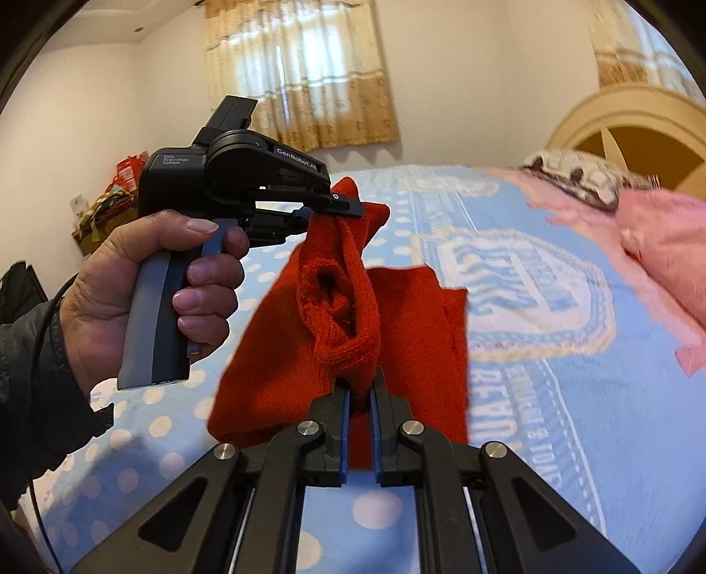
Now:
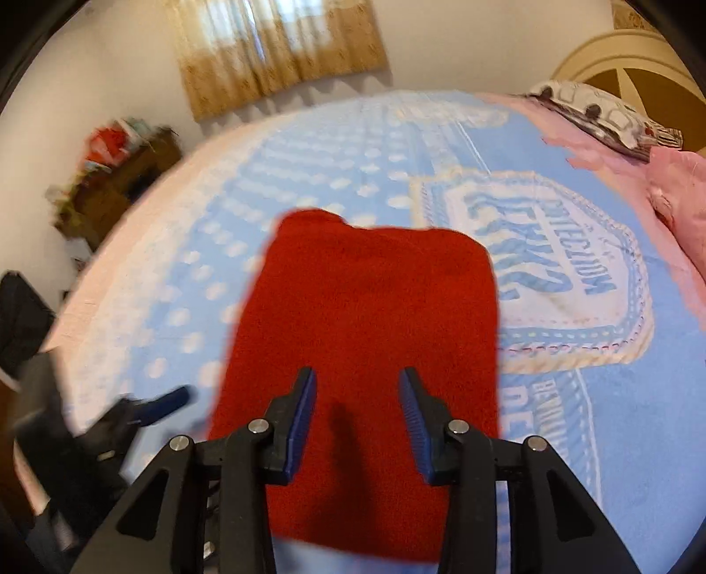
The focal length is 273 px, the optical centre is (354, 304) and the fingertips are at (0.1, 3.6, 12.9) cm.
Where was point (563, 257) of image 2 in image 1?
[532, 287]
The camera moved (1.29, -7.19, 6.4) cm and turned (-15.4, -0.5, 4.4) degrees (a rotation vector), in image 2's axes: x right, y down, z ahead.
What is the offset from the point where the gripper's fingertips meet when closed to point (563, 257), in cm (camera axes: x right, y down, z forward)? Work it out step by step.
In image 1: (532, 287)
Lens distortion: too large to triangulate
Depth: about 22.5 cm
Right of the camera: about 22.3 cm
Down from the camera: about -5.1 cm
From the fingertips = (right, down, depth) - fingertips = (22.3, -5.1, 22.5) - (0.1, 3.6, 12.9) = (22.2, -8.7, 9.6) cm
Would the fingertips close on that exact spot? no
